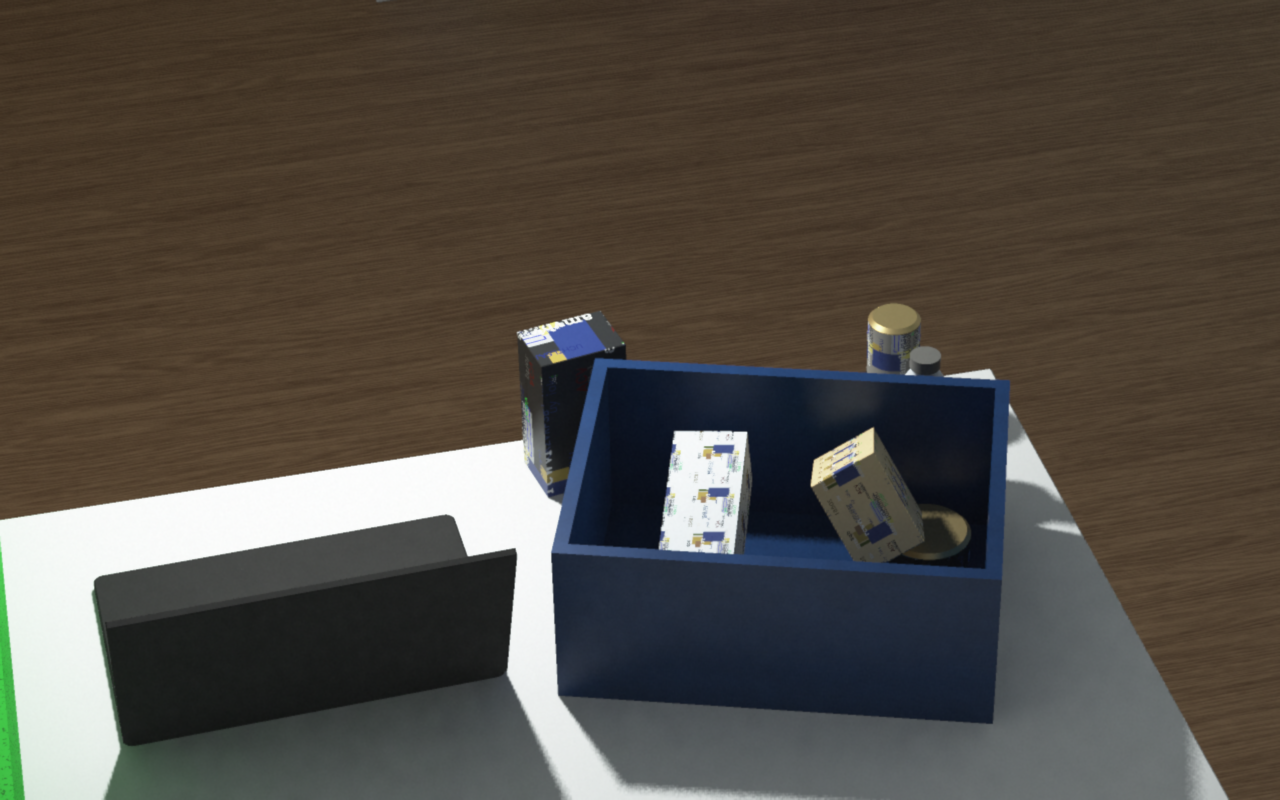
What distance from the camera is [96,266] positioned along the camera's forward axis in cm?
493.3

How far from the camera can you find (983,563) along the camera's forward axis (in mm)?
2968

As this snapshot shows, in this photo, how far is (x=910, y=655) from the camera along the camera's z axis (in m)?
2.750

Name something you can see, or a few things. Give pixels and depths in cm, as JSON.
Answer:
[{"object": "laptop", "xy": [303, 627], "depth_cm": 267.7}]

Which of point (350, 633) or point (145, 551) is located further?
point (145, 551)

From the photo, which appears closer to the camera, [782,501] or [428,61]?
[782,501]

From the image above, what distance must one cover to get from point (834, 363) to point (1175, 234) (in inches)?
26.06

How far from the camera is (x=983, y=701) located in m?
2.772

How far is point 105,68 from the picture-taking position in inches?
214.45

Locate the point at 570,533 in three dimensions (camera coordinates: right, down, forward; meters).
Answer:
(-0.062, 0.120, 2.752)

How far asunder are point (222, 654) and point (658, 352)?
6.835 feet

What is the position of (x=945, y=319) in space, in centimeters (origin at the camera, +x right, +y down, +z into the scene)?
(47.5, -12.5, 476.1)

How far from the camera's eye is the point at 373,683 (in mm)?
2802

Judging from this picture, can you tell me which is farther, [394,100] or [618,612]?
[394,100]

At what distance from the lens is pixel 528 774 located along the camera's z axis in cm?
274.6

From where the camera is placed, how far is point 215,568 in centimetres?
297.2

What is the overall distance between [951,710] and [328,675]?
56.5 cm

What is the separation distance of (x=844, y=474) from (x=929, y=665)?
18.9 cm
